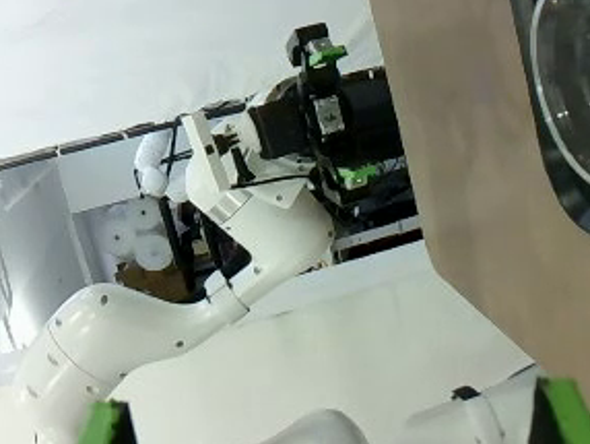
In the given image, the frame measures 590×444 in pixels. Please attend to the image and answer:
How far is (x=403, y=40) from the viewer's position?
3.331 feet

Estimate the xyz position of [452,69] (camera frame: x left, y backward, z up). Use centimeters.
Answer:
(-18.9, -87.2, 18.0)

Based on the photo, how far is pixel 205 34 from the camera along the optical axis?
2.51 m

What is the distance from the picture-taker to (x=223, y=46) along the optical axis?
253.0 cm

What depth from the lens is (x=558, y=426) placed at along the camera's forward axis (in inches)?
4.70

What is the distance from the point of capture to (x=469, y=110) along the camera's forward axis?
34.21 inches

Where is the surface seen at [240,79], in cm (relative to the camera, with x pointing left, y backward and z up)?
(18.8, -256.4, 49.1)

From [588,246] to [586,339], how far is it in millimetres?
122

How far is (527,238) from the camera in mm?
844

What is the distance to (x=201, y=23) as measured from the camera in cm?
249.9

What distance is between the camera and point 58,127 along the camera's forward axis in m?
2.55

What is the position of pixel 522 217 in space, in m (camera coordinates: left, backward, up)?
(-0.262, -0.839, 0.003)

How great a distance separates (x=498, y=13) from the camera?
2.347 ft
